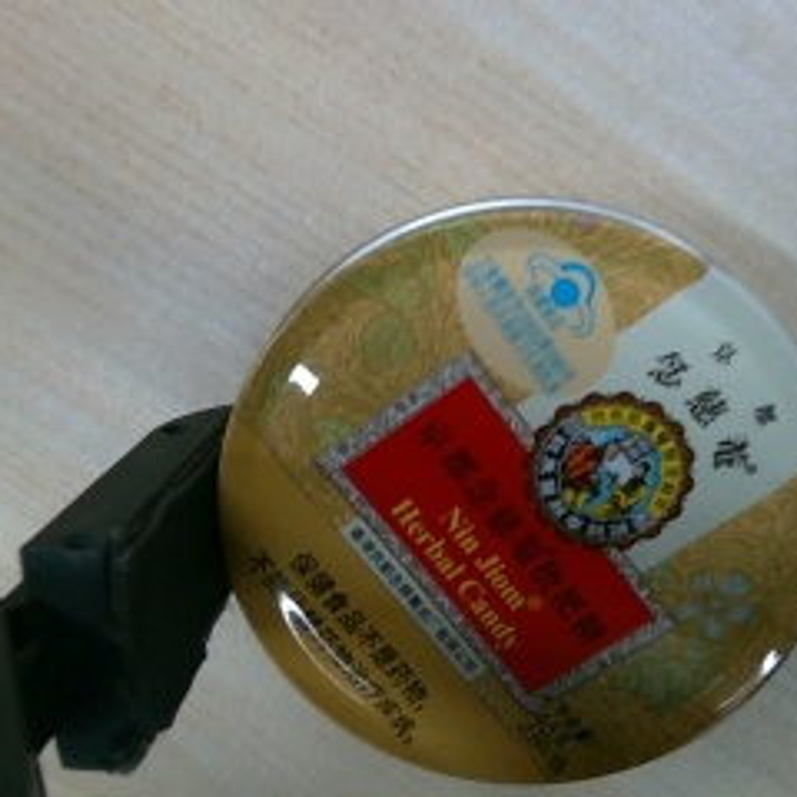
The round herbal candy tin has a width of 0.059 m.
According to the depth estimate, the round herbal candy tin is 0.068 m from the camera.
